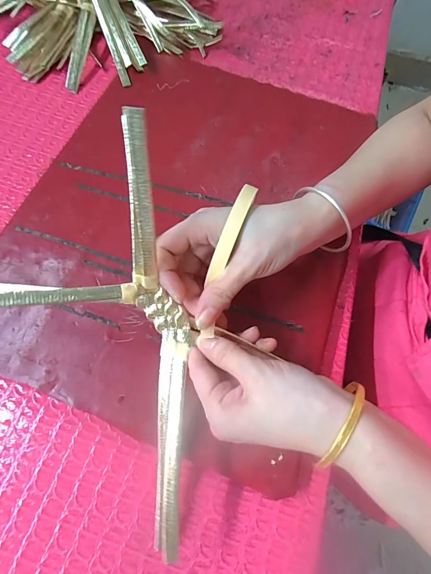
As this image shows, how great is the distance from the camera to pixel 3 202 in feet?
1.119

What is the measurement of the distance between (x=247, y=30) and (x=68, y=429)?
0.531 metres

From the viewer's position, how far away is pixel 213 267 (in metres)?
0.217

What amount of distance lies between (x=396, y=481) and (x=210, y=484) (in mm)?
139

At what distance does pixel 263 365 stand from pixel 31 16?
51.8 centimetres

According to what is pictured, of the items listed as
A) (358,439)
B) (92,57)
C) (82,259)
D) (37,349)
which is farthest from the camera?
(92,57)

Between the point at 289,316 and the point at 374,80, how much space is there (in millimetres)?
360

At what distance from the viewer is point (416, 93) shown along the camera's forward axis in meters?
1.493

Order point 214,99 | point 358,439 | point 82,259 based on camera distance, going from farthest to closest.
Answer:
point 214,99, point 82,259, point 358,439

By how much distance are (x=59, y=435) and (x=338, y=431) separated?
0.213 meters

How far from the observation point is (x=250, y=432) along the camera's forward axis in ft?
0.610

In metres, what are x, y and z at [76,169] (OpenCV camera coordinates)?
(-0.141, -0.120, 0.333)

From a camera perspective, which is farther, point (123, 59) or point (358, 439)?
point (123, 59)

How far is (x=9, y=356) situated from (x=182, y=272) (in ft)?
0.519

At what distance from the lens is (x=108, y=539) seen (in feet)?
0.803

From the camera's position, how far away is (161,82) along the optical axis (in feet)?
1.235

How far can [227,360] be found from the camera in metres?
0.207

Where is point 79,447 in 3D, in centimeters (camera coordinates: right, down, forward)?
(-10.5, 12.4, 26.3)

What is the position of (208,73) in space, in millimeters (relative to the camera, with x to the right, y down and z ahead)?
(-9, -264, 390)

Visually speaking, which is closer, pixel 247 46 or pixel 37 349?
pixel 37 349

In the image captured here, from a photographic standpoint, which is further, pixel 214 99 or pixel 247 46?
pixel 247 46

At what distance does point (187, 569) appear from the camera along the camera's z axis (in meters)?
0.240

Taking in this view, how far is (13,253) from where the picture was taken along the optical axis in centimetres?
29.6
